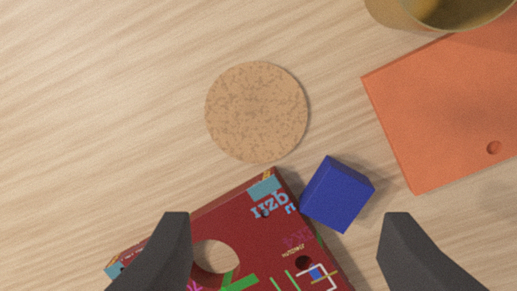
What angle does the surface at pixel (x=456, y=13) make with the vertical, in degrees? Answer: 3
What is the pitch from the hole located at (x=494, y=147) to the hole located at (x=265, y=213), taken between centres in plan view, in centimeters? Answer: 19.3
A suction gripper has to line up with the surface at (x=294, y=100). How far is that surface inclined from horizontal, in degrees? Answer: 0
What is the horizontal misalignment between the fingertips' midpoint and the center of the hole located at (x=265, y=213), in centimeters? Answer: 7.9
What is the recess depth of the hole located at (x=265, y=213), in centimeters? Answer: 0.4
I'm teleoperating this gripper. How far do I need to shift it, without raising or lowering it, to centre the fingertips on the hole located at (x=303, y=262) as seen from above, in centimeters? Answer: 12.7
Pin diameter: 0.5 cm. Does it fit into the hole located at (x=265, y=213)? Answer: Yep.
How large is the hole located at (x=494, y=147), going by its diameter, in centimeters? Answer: 1.2
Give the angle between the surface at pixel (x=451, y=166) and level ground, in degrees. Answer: 0
